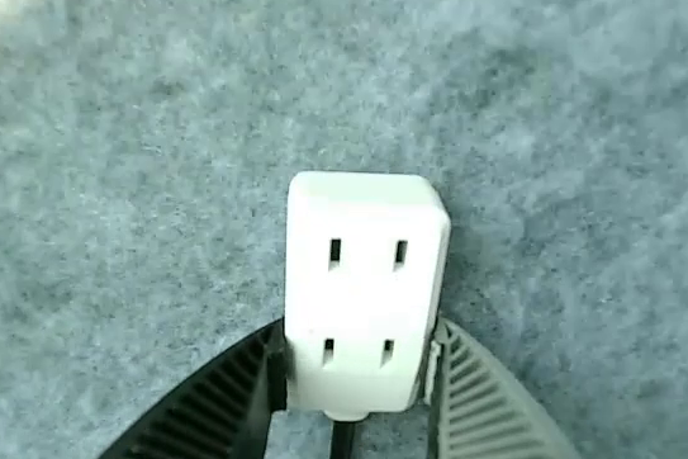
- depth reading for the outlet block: 11 cm
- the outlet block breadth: 3 cm
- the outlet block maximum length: 5 cm
